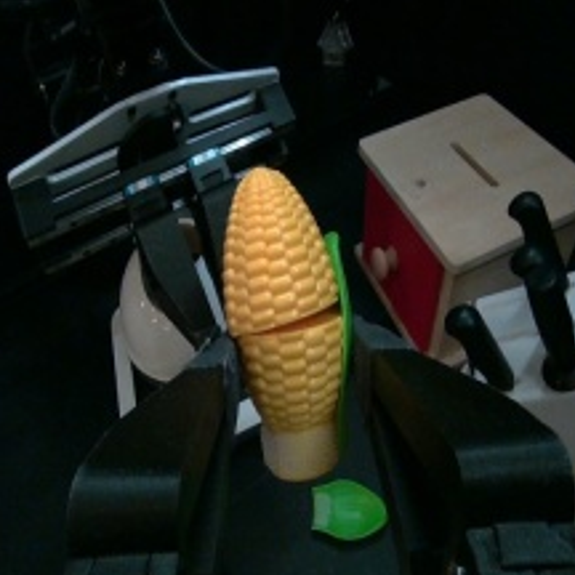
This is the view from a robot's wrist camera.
distance from camera to pixel x=83, y=200	0.19m
pixel x=43, y=185 depth	0.18m
lens-to-pixel x=75, y=177 distance	0.19m
